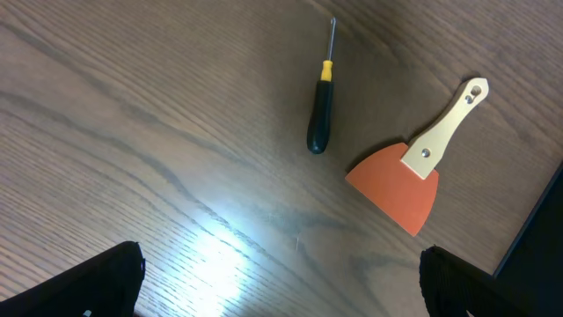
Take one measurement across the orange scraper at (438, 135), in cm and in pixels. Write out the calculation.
Actual size: about 17.8 cm
Opposite edges: (379, 207), (485, 80)
Apparent size = sqrt((485 - 379)^2 + (207 - 80)^2) = 165 px
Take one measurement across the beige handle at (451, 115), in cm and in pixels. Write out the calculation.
Actual size: about 12.6 cm
Opposite edges: (411, 169), (481, 77)
Apparent size = sqrt((481 - 411)^2 + (169 - 77)^2) = 116 px
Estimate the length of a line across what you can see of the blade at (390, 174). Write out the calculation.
Actual size: about 8.6 cm
Opposite edges: (369, 156), (430, 208)
Apparent size = sqrt((430 - 369)^2 + (208 - 156)^2) = 80 px
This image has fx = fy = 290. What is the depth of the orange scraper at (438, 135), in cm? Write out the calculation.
Distance = focal length * actual size / apparent size = 290 * 17.8 / 165 = 31.3 cm
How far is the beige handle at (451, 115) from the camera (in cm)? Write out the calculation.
Distance = focal length * actual size / apparent size = 290 * 12.6 / 116 = 31.5 cm
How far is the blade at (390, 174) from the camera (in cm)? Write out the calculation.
Distance = focal length * actual size / apparent size = 290 * 8.6 / 80 = 31.2 cm
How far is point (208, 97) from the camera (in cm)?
31.0
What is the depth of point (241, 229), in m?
0.309
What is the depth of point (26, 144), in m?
0.302
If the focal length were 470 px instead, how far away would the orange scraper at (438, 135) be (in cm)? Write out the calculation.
Distance = focal length * actual size / apparent size = 470 * 17.8 / 165 = 50.7 cm
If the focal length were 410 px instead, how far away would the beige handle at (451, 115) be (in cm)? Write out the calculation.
Distance = focal length * actual size / apparent size = 410 * 12.6 / 116 = 44.5 cm
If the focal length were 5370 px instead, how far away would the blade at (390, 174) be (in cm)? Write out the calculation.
Distance = focal length * actual size / apparent size = 5370 * 8.6 / 80 = 577.3 cm
